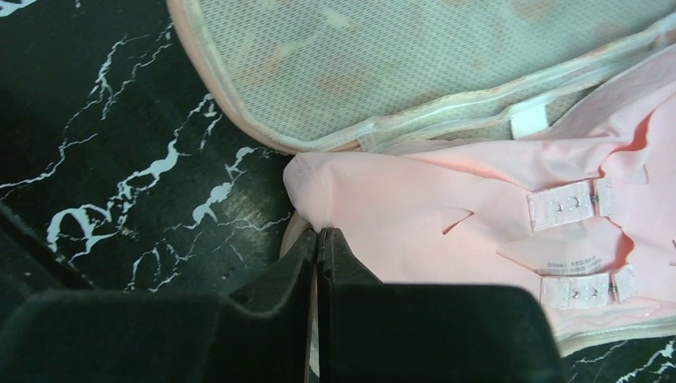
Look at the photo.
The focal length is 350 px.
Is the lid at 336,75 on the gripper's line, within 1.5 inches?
Yes

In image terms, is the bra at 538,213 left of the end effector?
No

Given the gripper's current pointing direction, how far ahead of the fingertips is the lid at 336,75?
Approx. 0.090 metres.

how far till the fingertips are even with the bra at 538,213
0.020 metres in the pointing direction.

